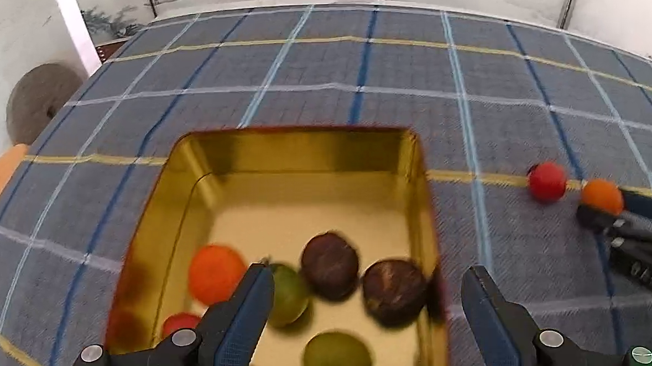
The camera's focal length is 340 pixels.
For the gold tray located at (258, 191) to get to the small orange fruit located at (599, 194), it must be dragged across the image to the right.
The dark brown fruit located at (329, 261) is placed, relative to the small orange fruit located at (599, 194), to the left in this shot.
The way the dark brown fruit located at (329, 261) must go, vertically in the frame, to land at the gold tray located at (258, 191) is up.
The dark brown fruit located at (329, 261) is the target; the vertical direction the small orange fruit located at (599, 194) needs to travel in the image is down.
